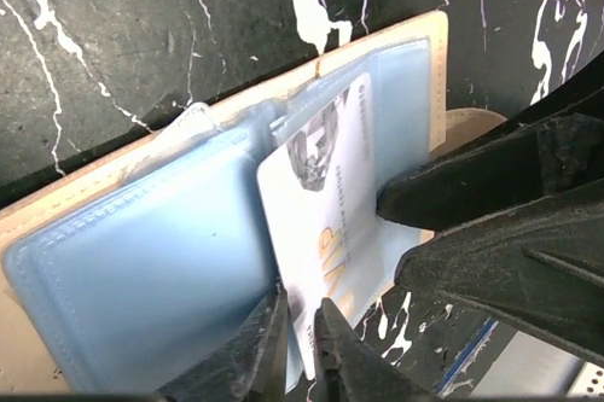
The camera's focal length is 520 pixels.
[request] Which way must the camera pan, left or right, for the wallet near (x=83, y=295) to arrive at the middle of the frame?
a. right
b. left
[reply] b
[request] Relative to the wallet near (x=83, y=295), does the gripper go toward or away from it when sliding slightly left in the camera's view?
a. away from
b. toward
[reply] b
